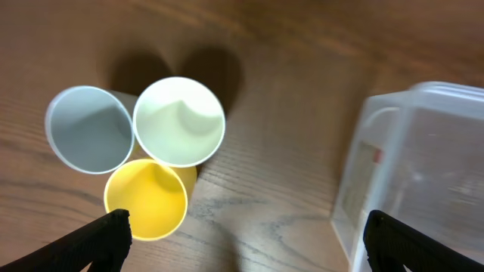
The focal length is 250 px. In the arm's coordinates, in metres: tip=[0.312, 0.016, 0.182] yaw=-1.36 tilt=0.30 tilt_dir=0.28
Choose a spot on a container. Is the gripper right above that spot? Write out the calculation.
Container: at (414, 174)
Spot straight below the gripper: (246, 141)
Gap right in the picture ≈ 0.198 m
Gap up in the picture ≈ -0.036 m
Picture right, in the arm's axes = (cos(yaw), sin(yaw)) = (cos(-1.36), sin(-1.36)) = (0.209, -0.978)
Picture up, in the arm's axes = (-sin(yaw), cos(yaw)) = (0.978, 0.209)
Move = gap right * picture right + gap up * picture up = 0.198 * (0.209, -0.978) + (-0.036) * (0.978, 0.209) = (0.006, -0.201) m
Goal = tip + move = (0.312, 0.016) + (0.006, -0.201) = (0.318, -0.185) m
Length of the move = sqrt(0.006^2 + (-0.201)^2) = 0.201 m
Lined up (within 0.02 m)? 0.201 >= 0.02, so no
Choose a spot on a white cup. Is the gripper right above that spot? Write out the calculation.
White cup: at (178, 117)
Spot straight below the gripper: (246, 141)
Gap right in the picture ≈ -0.077 m
Gap up in the picture ≈ 0.027 m
Picture right, in the arm's axes = (cos(yaw), sin(yaw)) = (cos(-1.36), sin(-1.36)) = (0.209, -0.978)
Picture up, in the arm's axes = (-sin(yaw), cos(yaw)) = (0.978, 0.209)
Move = gap right * picture right + gap up * picture up = -0.077 * (0.209, -0.978) + 0.027 * (0.978, 0.209) = (0.010, 0.081) m
Goal = tip + move = (0.312, 0.016) + (0.010, 0.081) = (0.322, 0.097) m
Length of the move = sqrt(0.010^2 + 0.081^2) = 0.082 m
Lined up (within 0.02 m)? 0.082 >= 0.02, so no
